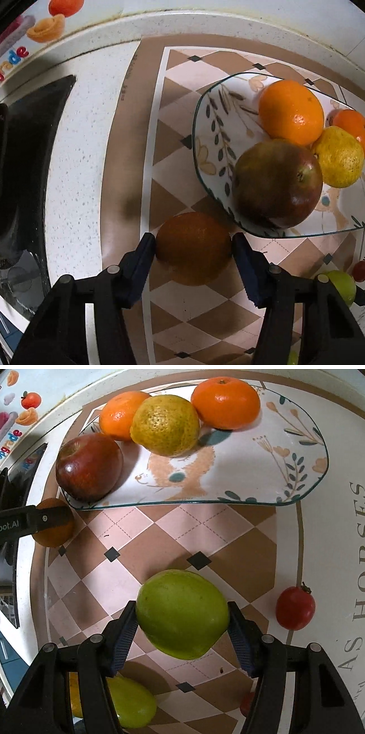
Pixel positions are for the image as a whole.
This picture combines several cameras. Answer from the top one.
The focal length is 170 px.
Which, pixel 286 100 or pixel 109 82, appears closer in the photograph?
pixel 286 100

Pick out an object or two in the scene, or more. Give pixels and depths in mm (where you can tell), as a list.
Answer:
- dark red apple [277, 184]: 85 mm
- glass plate [211, 118]
- dark orange [193, 249]: 94 mm

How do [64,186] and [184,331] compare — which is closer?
[184,331]

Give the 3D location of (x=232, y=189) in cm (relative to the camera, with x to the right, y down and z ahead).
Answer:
(3.6, 0.5, 12.2)

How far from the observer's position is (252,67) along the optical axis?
0.560ft

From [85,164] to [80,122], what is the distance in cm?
5.5

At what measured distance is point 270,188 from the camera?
0.288 ft

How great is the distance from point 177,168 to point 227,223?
0.217 ft

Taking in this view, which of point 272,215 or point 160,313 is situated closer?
point 272,215

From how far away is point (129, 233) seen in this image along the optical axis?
0.148m

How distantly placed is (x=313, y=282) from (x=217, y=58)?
239mm

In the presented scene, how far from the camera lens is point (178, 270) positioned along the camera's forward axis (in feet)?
0.313

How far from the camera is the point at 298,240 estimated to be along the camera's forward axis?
138mm

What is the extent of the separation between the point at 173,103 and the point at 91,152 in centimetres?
9.9

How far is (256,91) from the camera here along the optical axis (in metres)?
0.147

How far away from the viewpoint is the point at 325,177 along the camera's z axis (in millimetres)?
113

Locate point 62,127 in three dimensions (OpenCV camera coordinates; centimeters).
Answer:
(-15.2, -7.0, 17.1)

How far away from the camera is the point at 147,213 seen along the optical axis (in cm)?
15.0
